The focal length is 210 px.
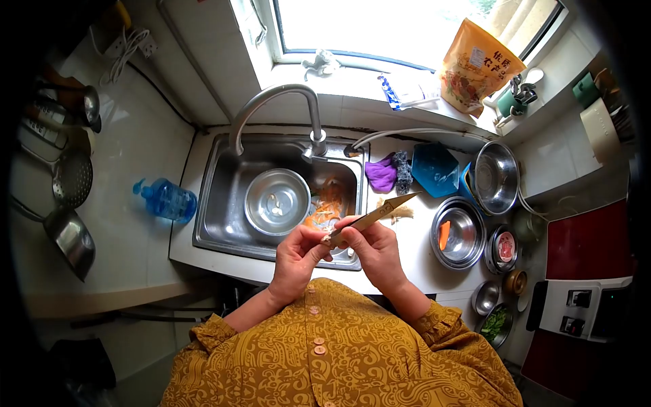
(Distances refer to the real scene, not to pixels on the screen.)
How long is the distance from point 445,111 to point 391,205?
1.646 ft

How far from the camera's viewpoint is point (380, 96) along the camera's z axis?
0.54 meters

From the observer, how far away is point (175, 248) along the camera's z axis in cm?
63.1

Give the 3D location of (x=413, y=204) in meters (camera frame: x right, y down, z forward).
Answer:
(0.287, -0.004, 0.646)

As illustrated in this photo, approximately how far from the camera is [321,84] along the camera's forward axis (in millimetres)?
543

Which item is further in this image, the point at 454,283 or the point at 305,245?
the point at 454,283

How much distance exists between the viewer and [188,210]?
2.084ft

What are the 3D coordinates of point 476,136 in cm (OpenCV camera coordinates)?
(54.8, -25.3, 57.9)

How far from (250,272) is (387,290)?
20.11 inches

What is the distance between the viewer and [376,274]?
0.875ft

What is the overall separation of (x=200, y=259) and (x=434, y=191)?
84.3 centimetres

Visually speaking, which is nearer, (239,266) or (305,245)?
(305,245)

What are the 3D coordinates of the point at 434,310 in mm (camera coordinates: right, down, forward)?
(179, 171, 278)

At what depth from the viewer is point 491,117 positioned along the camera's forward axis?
1.773 feet

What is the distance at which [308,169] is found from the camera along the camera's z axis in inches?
33.00

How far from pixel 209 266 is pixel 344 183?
0.60 m

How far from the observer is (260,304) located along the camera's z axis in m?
0.28

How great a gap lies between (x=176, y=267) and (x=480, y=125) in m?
1.25

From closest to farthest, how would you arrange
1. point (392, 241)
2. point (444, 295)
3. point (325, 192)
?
point (392, 241)
point (444, 295)
point (325, 192)

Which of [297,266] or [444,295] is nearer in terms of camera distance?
[297,266]

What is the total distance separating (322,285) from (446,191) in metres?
0.54

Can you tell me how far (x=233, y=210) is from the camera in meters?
0.82

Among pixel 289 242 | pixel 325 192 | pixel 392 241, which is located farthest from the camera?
pixel 325 192
